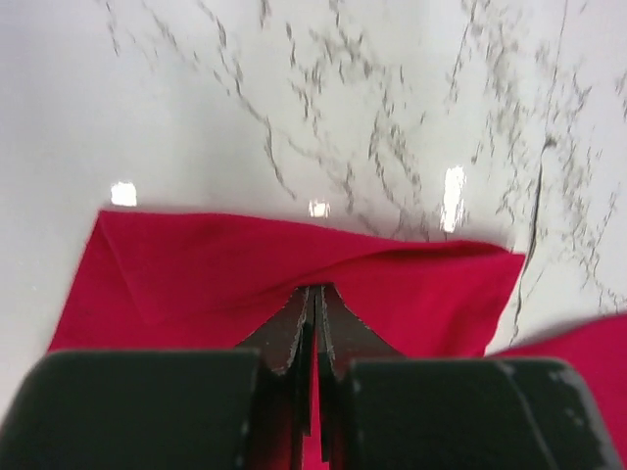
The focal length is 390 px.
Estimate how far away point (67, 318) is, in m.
0.132
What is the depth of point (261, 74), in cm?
12.7
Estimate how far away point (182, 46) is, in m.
0.119
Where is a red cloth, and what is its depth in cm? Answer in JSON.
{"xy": [164, 281], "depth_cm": 13.4}
